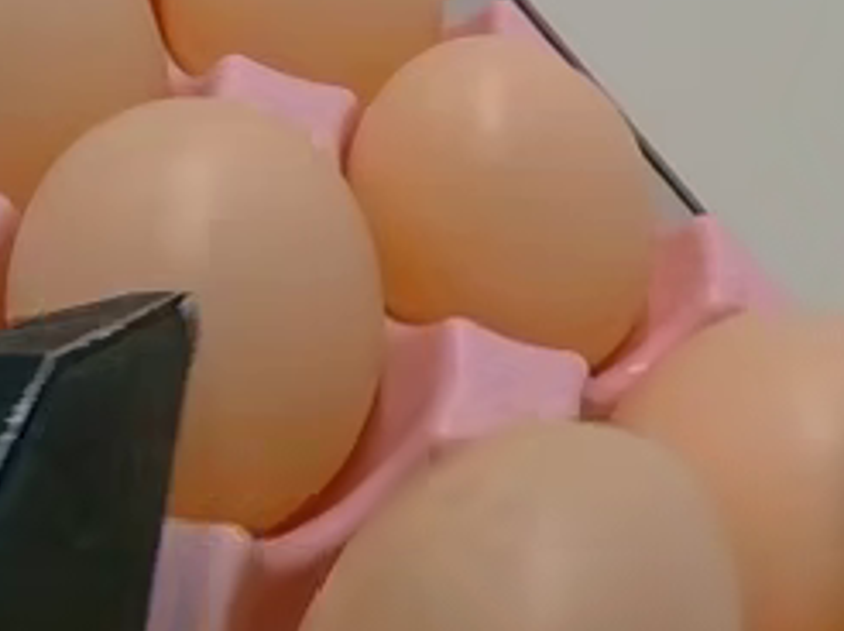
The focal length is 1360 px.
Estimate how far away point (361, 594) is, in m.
0.118
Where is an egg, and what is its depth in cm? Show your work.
Location: (200, 197)
Edge pixels: (87, 138), (349, 455)
Size in pixels = √((349 - 87)² + (455 - 138)²) = 411 px
Actual size ≈ 4.3 cm
Distance = focal length · actual size / size in pixels = 1360 · 4.3 / 411 = 14.2 cm
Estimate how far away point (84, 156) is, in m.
0.140
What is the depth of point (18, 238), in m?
0.139
